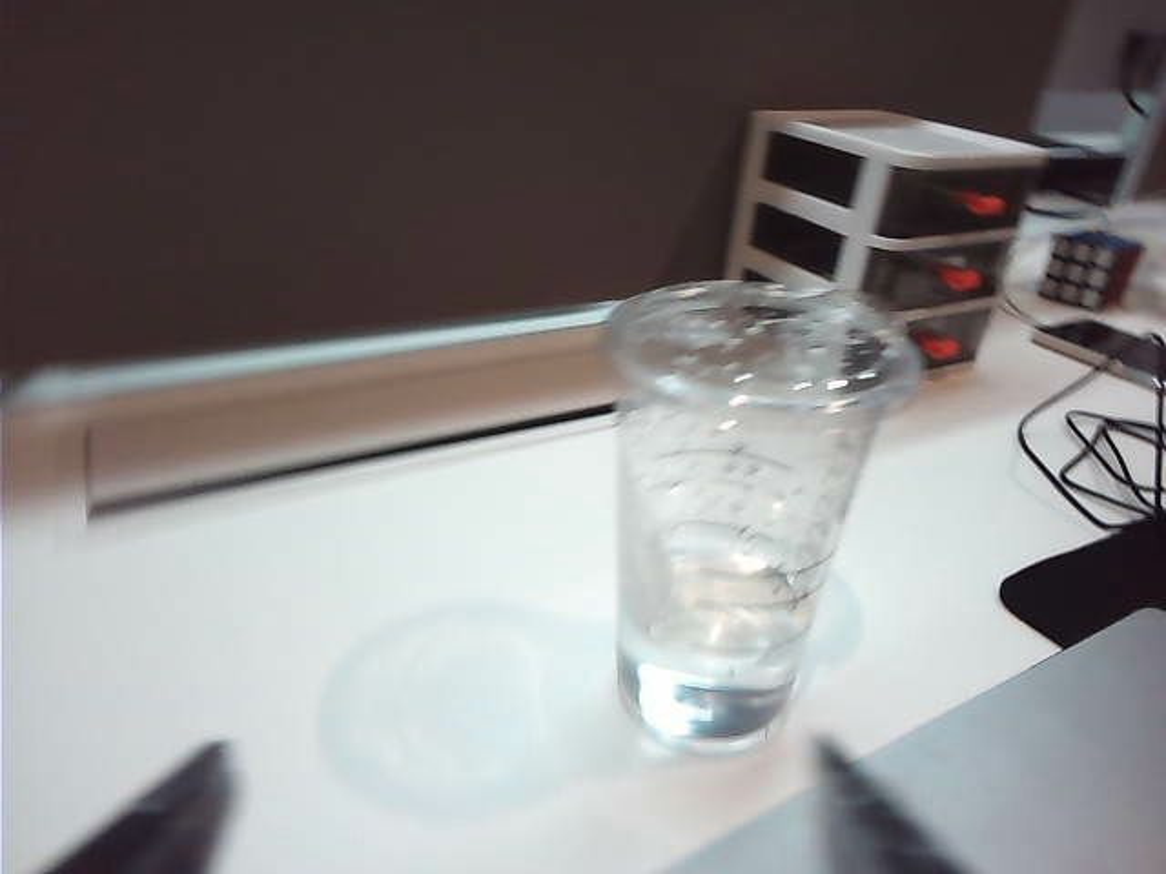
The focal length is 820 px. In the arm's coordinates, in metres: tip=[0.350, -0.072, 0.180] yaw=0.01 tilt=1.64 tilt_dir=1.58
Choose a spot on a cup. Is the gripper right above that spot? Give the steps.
Cup: at (751, 512)
Spot straight below the gripper: below the image
Gap right in the image ≈ 0.053 m
Gap up in the image ≈ 0.135 m
Image right, in the arm's axes = (cos(yaw), sin(yaw)) = (cos(0.01), sin(0.01)) = (1.000, 0.010)
Image up, in the arm's axes = (-sin(yaw), cos(yaw)) = (-0.010, 1.000)
Move = gap right × image right + gap up × image up = 0.053 × (1.000, 0.010) + 0.135 × (-0.010, 1.000) = (0.052, 0.136) m
Target = tip + move = (0.350, -0.072) + (0.052, 0.136) = (0.402, 0.064) m
Length of the move = √(0.052² + 0.136²) = 0.146 m
Lined up (within 0.02 m)? 0.146 ≥ 0.02, so no
